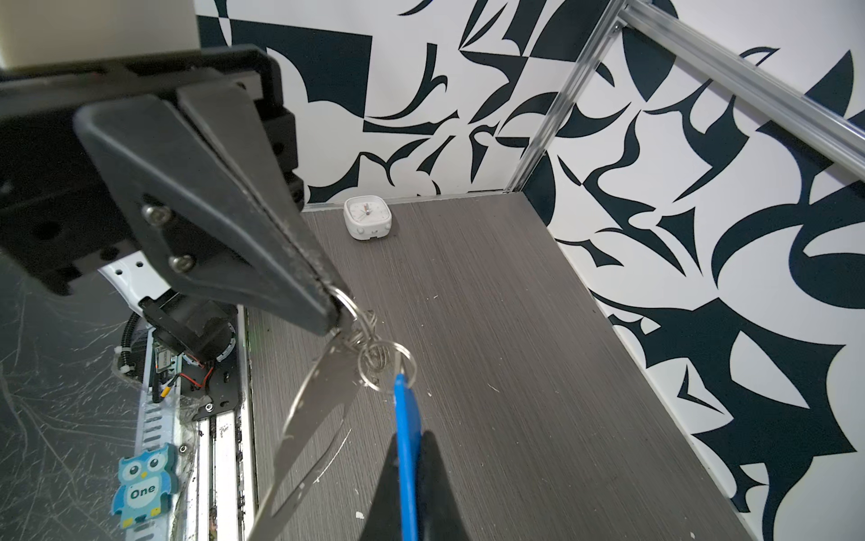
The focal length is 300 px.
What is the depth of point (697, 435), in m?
0.57
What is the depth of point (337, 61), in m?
0.51
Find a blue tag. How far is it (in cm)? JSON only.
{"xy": [407, 404], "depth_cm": 8.2}
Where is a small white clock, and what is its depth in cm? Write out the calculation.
Position in the image: (365, 211)
Edge pixels: (345, 221), (390, 212)
Size in pixels = sqrt((390 - 345)^2 + (221 - 212)^2) = 46 px
Physical size ≈ 9.5 cm
Distance from the camera = focal length * physical size / size in pixels = 300 * 9.5 / 46 = 62.0 cm
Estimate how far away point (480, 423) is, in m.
0.49
